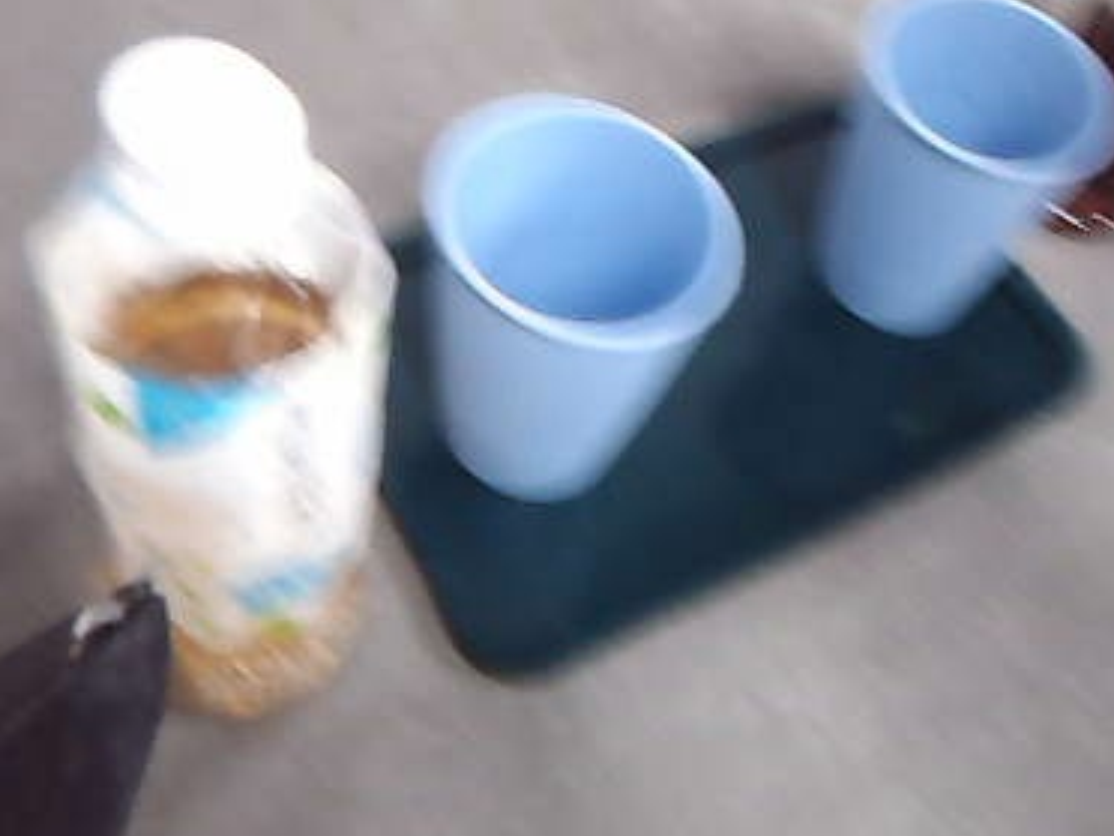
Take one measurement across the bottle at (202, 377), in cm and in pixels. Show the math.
Real size ≈ 6.4 cm
Endpoints: (74, 407), (386, 335)
Apparent size = √((386 - 74)² + (407 - 335)²) = 320 px
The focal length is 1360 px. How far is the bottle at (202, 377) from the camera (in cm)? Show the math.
Depth = focal length · real size / apparent size = 1360 · 6.4 / 320 = 27.2 cm
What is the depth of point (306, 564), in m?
0.331
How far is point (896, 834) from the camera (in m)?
0.414
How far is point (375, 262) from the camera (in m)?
0.288
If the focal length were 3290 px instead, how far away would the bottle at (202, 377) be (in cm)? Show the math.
Depth = focal length · real size / apparent size = 3290 · 6.4 / 320 = 65.8 cm
